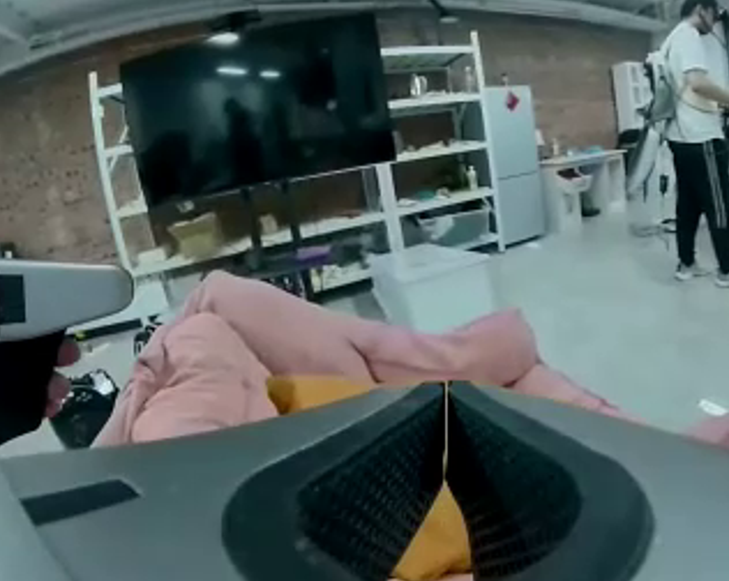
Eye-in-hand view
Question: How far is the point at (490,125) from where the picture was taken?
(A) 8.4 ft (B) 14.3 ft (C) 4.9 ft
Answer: (A)

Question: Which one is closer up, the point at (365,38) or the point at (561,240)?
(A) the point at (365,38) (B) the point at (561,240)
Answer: (A)

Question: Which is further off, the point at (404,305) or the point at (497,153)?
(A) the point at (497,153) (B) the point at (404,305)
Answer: (A)

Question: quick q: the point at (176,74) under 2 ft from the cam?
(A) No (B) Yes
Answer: (A)

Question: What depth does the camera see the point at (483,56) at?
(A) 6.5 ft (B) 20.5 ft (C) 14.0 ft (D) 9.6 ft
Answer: (D)

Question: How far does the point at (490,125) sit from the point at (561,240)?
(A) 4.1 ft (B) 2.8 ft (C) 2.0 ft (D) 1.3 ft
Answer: (A)

